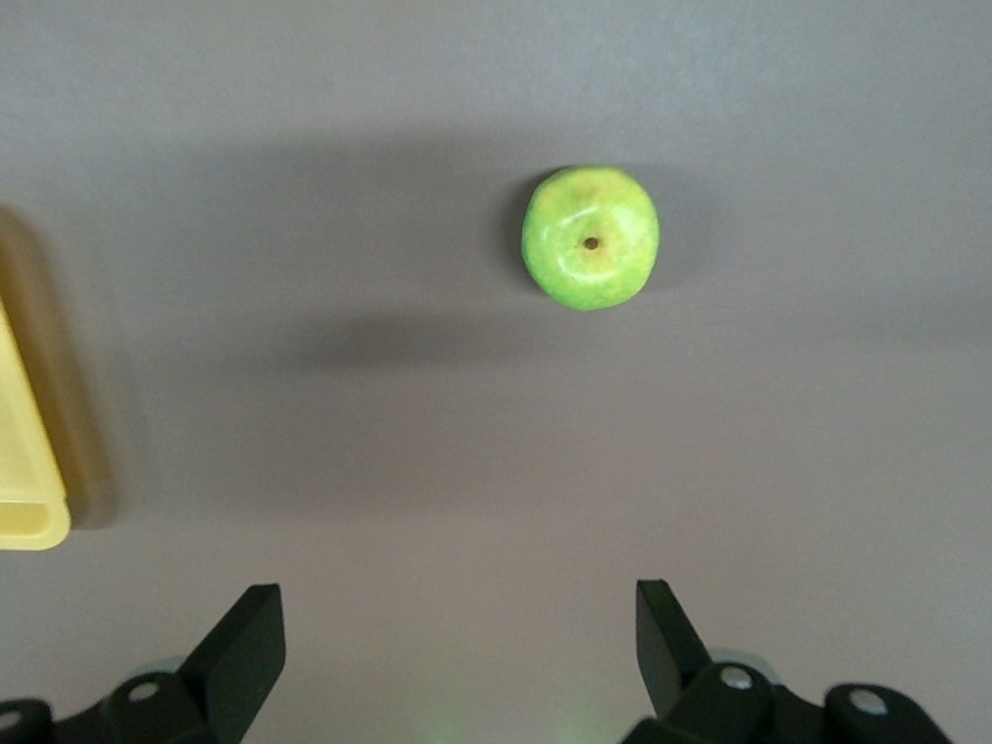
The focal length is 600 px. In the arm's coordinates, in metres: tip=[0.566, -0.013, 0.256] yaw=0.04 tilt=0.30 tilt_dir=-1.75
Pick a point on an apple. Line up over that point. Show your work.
Apple: at (591, 220)
Where the gripper would land: (504, 311)
Error right in the picture: about 0.048 m
Error up in the picture: about 0.069 m
Picture right, in the arm's axes = (cos(yaw), sin(yaw)) = (cos(0.04), sin(0.04)) = (0.999, 0.040)
Picture up, in the arm's axes = (-sin(yaw), cos(yaw)) = (-0.040, 0.999)
Move = error right * picture right + error up * picture up = 0.048 * (0.999, 0.040) + 0.069 * (-0.040, 0.999) = (0.045, 0.071) m
New position = tip + move = (0.566, -0.013) + (0.045, 0.071) = (0.611, 0.058) m
Length of the move = sqrt(0.045^2 + 0.071^2) = 0.084 m
Lined up before the move (within 0.02 m)? 0.084 >= 0.02, so no
